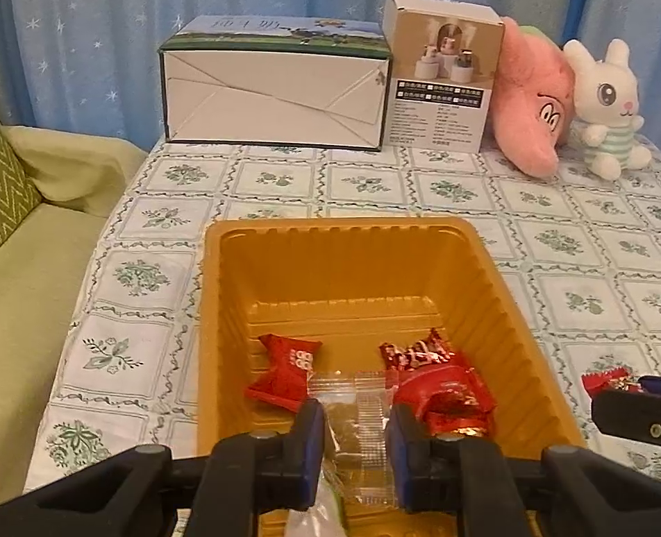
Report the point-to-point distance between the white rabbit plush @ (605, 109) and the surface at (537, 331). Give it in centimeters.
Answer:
36.4 centimetres.
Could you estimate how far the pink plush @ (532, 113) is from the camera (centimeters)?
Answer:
62.2 centimetres.
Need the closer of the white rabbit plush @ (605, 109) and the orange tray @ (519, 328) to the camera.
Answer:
The orange tray.
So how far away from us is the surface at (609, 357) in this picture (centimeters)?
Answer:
40.0 centimetres.
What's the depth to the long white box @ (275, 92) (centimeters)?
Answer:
59.7 centimetres.
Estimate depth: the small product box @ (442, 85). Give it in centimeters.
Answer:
60.9 centimetres.
